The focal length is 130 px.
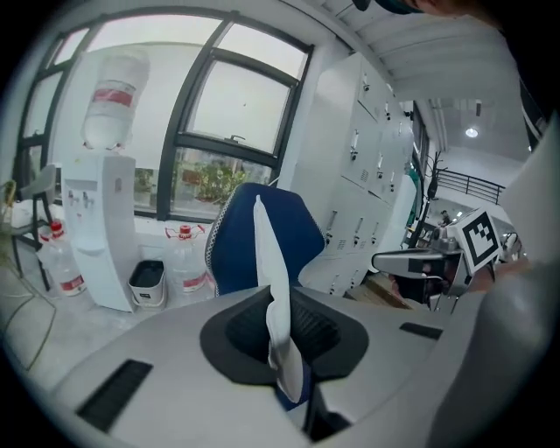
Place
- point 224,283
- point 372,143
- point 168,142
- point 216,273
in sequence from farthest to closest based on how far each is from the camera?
point 168,142 → point 372,143 → point 224,283 → point 216,273

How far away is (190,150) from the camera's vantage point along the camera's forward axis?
0.944m

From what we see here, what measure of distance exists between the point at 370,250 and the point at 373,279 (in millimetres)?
452

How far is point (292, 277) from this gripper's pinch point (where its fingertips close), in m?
0.525

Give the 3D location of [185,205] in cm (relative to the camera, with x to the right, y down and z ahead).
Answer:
(-86.4, -14.8, 108.6)

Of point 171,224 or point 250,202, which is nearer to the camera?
point 250,202

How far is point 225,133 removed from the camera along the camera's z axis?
99.5 centimetres

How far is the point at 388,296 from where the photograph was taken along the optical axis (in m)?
1.027

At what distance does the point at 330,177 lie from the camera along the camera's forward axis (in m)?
0.677

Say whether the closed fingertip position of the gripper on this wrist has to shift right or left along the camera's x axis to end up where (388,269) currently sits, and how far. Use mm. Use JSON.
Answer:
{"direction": "right", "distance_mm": 159}

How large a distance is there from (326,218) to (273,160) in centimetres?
84.2

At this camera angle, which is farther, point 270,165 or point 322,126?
point 270,165

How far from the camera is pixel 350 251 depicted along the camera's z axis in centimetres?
91.5

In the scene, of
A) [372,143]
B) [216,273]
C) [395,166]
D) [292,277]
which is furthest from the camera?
[395,166]

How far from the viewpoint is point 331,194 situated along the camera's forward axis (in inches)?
26.29

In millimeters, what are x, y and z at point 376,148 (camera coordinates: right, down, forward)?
(661, -488, 702)

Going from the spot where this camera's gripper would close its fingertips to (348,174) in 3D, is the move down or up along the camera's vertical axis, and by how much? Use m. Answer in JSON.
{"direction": "up", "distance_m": 0.312}

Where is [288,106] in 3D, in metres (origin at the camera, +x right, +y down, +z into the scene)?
(0.103, -1.146, 1.078)

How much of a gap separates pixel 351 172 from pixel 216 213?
1.175 m

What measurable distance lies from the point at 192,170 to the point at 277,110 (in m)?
0.984

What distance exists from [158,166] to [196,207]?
0.504 meters

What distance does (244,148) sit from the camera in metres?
1.083

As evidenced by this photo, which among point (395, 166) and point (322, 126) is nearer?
point (322, 126)

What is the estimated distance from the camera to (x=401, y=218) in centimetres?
105.9

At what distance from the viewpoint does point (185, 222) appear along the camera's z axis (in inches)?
41.35

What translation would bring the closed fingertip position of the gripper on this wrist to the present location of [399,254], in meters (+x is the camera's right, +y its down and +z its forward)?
(0.165, -0.006, 0.038)

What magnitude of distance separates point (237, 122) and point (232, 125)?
0.175 ft
